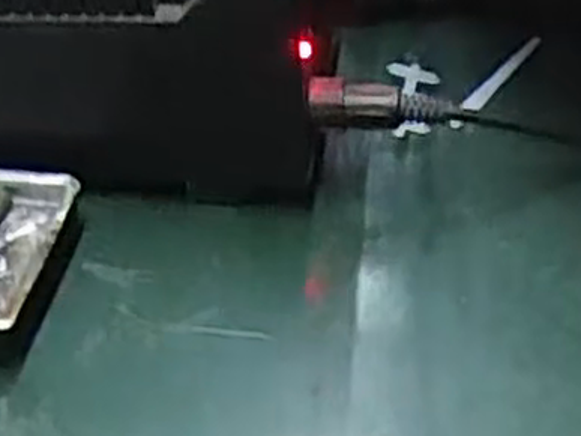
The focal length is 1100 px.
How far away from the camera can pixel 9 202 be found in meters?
0.370

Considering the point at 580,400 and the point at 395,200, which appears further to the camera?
the point at 395,200

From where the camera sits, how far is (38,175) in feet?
1.214

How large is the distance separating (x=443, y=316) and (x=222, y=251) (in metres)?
0.077

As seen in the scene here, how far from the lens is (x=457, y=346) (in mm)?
343

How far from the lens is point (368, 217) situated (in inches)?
15.28

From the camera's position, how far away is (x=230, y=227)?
0.381 metres

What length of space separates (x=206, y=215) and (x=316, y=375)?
0.079 meters

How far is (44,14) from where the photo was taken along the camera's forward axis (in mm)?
345

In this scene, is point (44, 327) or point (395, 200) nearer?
point (44, 327)

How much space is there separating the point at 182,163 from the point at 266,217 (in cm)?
3.5

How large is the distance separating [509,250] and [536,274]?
0.53 inches

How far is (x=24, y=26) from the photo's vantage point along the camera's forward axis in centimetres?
34.8

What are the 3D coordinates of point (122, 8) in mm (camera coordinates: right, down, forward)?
(-53, -66, 341)

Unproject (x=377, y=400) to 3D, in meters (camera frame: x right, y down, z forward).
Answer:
(0.026, 0.053, 0.329)

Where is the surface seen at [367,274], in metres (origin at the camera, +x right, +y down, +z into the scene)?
(0.025, 0.018, 0.365)

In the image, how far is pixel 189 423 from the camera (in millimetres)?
320

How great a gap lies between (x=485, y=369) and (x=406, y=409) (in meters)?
0.029

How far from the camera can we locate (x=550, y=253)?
36.7 cm

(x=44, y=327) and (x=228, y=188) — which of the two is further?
(x=228, y=188)

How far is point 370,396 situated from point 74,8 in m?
0.150
